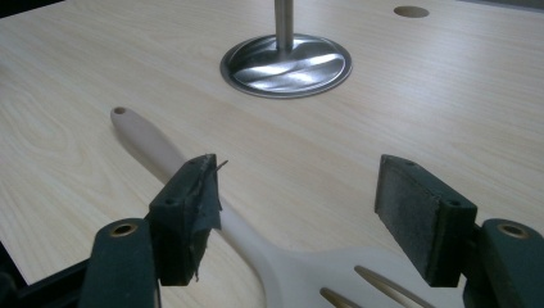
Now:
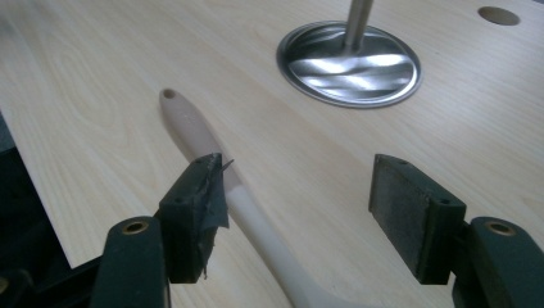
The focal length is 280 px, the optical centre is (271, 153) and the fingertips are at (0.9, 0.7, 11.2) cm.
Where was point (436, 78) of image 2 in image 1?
[366, 64]
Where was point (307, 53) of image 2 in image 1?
[248, 62]
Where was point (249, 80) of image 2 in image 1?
[197, 92]
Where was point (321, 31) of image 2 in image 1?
[259, 44]
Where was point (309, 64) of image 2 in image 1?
[251, 71]
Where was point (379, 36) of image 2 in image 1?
[310, 39]
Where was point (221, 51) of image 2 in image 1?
[168, 73]
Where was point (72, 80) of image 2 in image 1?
[23, 117]
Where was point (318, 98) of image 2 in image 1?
[261, 95]
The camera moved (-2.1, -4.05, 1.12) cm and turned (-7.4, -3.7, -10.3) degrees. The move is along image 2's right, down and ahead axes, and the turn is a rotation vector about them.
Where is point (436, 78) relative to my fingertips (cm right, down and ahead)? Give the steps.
In image 1: (366, 64)
Lens distortion: small
Without the rotation = (366, 64) rotated by (7.4, 3.7, 10.3) degrees = (411, 41)
Disparity in y = 41 - 78 = -37 px
Pixels from centre = 41 - 153 = -112 px
Depth = (focal length * move down - pixels from centre * move ahead) / disparity = (280 * (-4.05) - (-112) * 1.12) / (-37) = (-1134 - (-125.44)) / (-37) = -1008.56 / (-37) = 27.3 cm
Right of the camera ≈ 16.3 cm
Down from the camera ≈ -7.4 cm
Offset = (right, down, depth) - fingertips = (16.3, -7.4, 27.3) - (0.9, 0.7, 11.2) = (15.4, -8.1, 16.1) cm
If I closed now, would that point be between the fingertips? no
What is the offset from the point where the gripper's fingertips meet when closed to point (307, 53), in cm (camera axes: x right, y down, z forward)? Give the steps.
In image 1: (248, 62)
Lens distortion: small
Without the rotation = (248, 62) rotated by (7.4, 3.7, 10.3) degrees = (286, 19)
Disparity in y = 19 - 53 = -34 px
Pixels from centre = 19 - 153 = -134 px
Depth = (focal length * move down - pixels from centre * move ahead) / disparity = (280 * (-4.05) - (-134) * 1.12) / (-34) = (-1134 - (-150.08)) / (-34) = -983.92 / (-34) = 28.9 cm
Right of the camera = (x - centre x) * depth / focal length = (307 - 271) * 28.9 / 280 = 3.7 cm
Down from the camera = (y - centre y) * depth / focal length = (53 - 153) * 28.9 / 280 = -10.3 cm
Offset = (right, down, depth) - fingertips = (3.7, -10.3, 28.9) - (0.9, 0.7, 11.2) = (2.8, -11.0, 17.7) cm
If I closed now, would that point be between the fingertips? no
